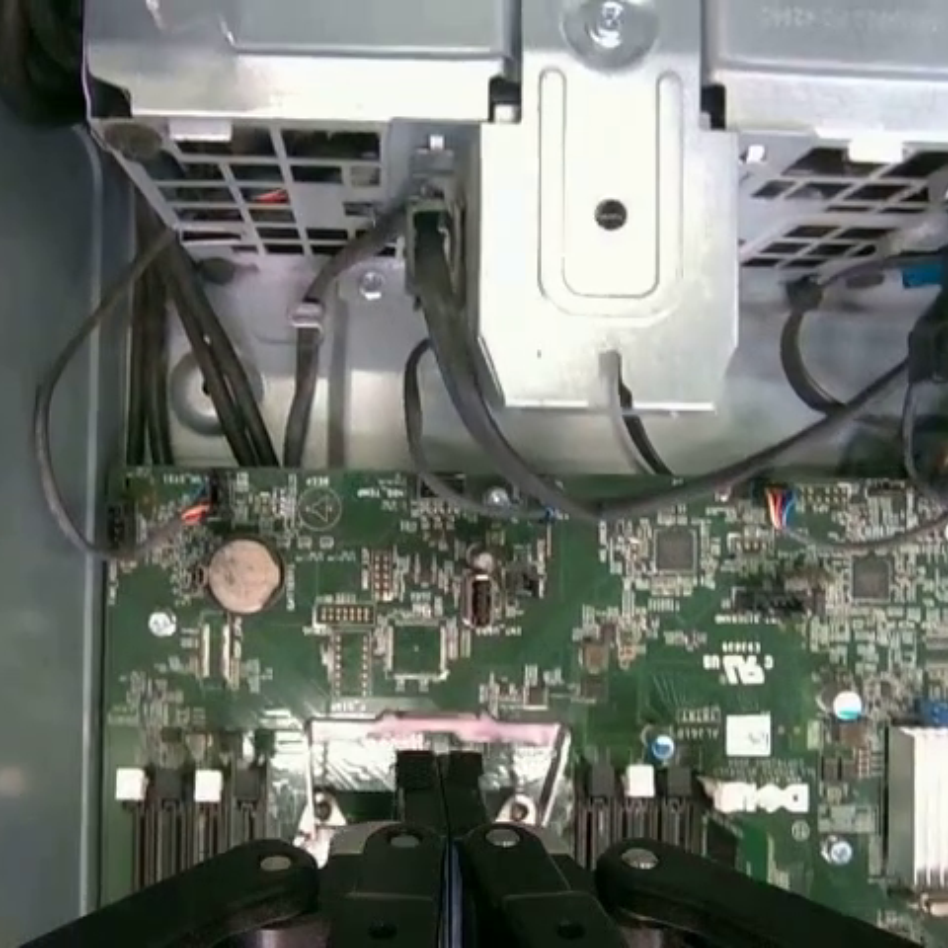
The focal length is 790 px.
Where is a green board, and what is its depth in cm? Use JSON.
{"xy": [686, 627], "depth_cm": 22.5}
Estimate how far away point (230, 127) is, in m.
0.148
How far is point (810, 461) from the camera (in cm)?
23.5
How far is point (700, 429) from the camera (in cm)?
23.9
